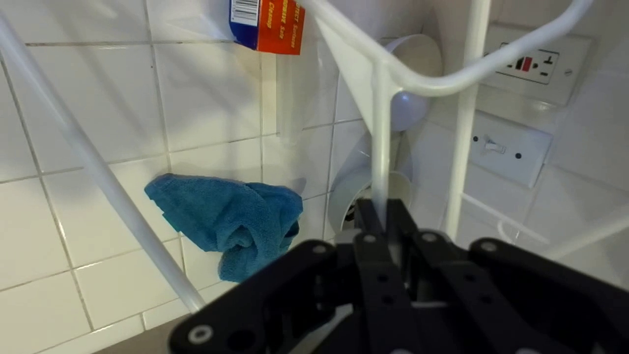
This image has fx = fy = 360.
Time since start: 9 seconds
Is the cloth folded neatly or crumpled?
The cloth is crumpled.
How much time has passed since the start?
9 seconds
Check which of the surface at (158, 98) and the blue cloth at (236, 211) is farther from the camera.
blue cloth at (236, 211)
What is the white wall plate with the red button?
It is an electrical outlet.
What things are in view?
Blue cloth, white rack, power outlet, wall switch, red and blue box, white tiles, black gripper.
